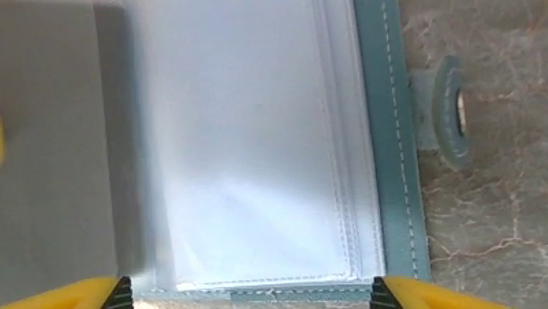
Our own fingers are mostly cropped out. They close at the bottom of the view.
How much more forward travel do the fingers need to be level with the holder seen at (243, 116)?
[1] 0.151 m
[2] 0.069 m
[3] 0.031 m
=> [2]
